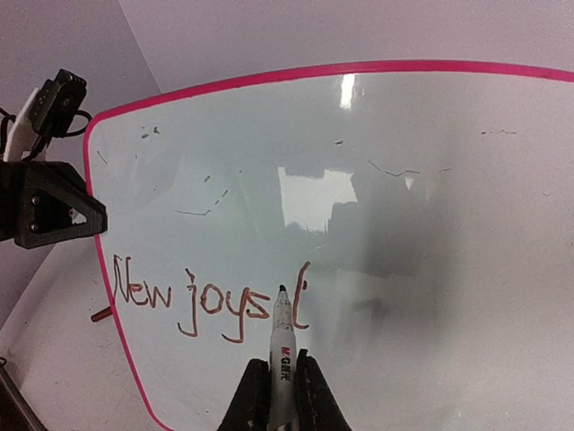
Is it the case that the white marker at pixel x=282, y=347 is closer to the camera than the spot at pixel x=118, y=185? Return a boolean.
true

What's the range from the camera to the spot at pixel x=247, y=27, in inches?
about 21.9in

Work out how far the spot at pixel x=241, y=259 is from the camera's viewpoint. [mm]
about 177mm

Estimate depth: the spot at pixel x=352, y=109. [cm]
about 14.1cm

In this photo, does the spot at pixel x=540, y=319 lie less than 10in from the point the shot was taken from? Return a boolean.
true

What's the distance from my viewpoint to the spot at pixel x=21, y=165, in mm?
about 179mm

